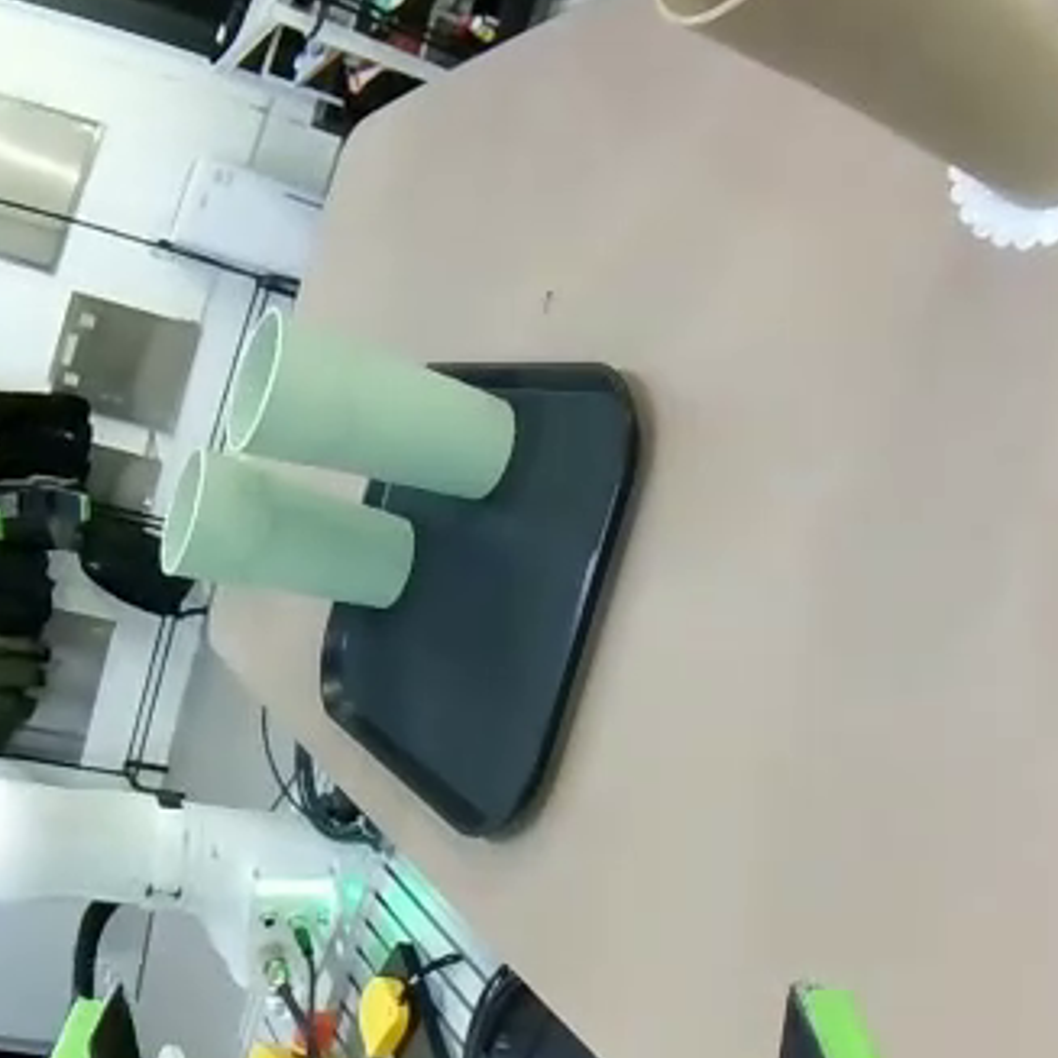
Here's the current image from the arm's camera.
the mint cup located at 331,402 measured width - 3 inches.
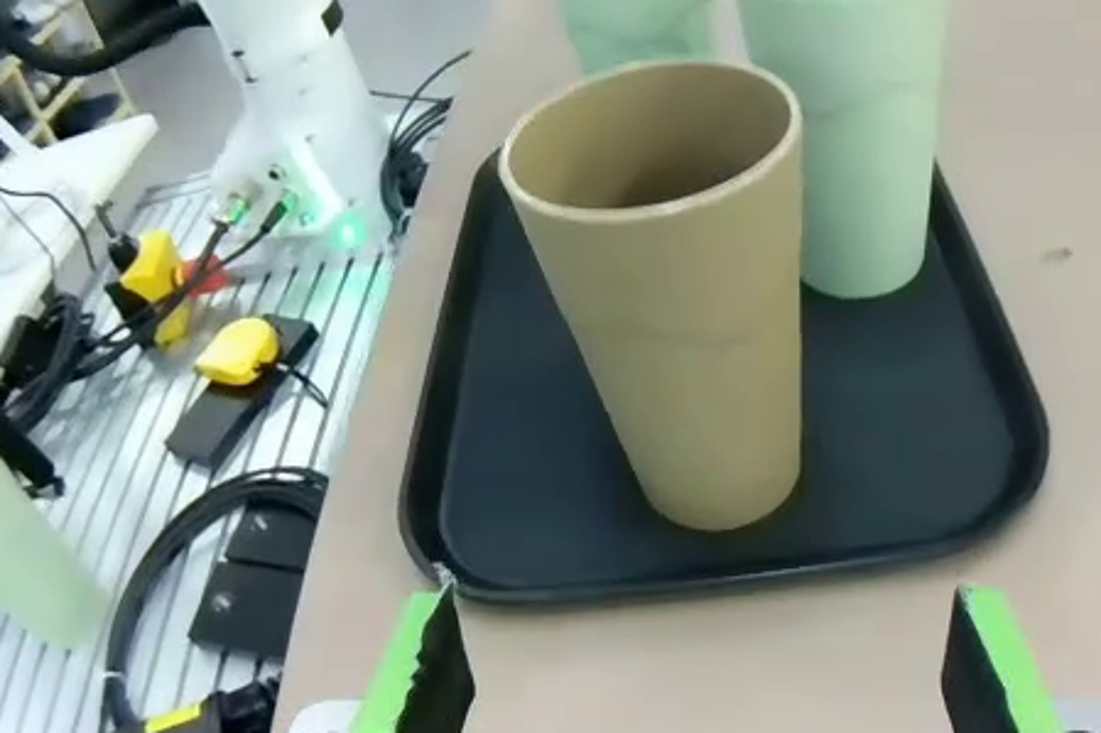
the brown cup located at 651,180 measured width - 3 inches.
